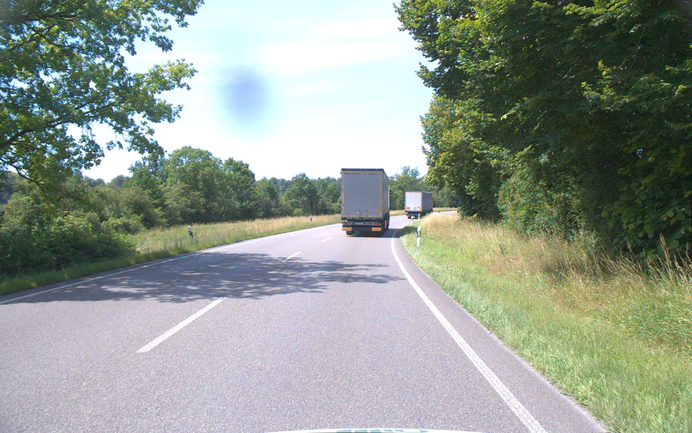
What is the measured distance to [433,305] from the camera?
32.5 feet

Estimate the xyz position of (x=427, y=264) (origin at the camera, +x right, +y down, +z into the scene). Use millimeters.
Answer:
(2095, 1352, 16163)

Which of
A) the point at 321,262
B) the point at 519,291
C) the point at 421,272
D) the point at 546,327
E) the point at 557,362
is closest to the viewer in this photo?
the point at 557,362

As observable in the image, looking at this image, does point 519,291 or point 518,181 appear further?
point 518,181

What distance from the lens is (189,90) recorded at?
1865 centimetres

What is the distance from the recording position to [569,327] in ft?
24.9

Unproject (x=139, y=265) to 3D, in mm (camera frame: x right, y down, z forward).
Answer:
(-6124, 1441, 16807)

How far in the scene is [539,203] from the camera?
20.1 m

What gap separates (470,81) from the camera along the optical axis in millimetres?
12319

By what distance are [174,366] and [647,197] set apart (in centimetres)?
945

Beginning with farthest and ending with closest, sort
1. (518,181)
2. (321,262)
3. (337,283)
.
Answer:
(518,181) > (321,262) > (337,283)

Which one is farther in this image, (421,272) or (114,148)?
(114,148)

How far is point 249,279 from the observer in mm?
13248

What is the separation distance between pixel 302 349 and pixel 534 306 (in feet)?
15.5

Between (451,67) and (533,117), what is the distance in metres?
2.16

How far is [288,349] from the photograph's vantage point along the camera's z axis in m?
6.55

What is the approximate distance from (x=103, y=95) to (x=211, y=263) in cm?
618

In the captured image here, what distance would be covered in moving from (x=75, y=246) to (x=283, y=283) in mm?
9495

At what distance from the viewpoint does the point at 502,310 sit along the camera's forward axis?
827 cm

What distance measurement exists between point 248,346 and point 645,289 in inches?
216

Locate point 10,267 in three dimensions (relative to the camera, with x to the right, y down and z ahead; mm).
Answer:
(-8509, 1288, 14497)

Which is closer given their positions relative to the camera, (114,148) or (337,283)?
(337,283)

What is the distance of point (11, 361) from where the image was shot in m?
5.97
